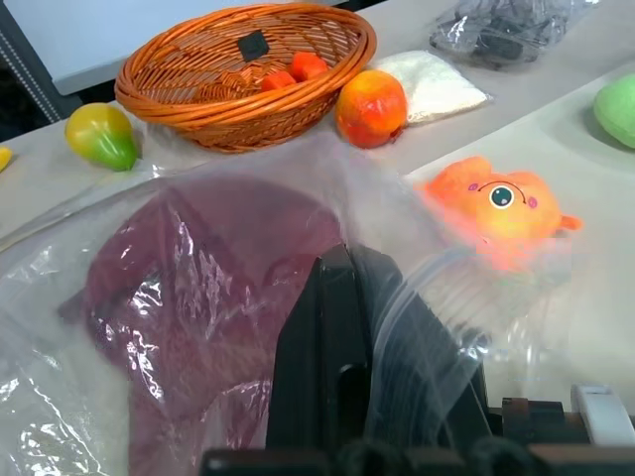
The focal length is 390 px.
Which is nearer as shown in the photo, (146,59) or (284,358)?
(284,358)

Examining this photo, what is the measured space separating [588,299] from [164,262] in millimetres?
248

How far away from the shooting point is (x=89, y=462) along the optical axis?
144 mm

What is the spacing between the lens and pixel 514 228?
9.81 inches

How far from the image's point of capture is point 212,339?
0.457 ft

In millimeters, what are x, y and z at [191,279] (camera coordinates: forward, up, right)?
(146, -14, -45)

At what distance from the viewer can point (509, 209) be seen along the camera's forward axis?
0.248m

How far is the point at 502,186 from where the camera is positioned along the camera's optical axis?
255 mm

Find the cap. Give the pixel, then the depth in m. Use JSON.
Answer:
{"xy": [198, 288], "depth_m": 0.144}

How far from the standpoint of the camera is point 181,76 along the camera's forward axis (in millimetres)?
463

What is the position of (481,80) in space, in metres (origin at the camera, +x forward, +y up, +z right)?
(0.417, 0.172, 0.180)

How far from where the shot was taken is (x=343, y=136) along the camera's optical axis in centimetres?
36.8

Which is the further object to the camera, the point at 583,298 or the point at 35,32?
the point at 35,32

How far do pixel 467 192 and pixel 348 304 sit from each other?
0.220 m

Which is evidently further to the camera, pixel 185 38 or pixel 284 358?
pixel 185 38

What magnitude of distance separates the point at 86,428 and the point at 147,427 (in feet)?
0.099

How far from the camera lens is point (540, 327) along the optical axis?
23.5 cm

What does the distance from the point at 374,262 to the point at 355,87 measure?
0.294 metres
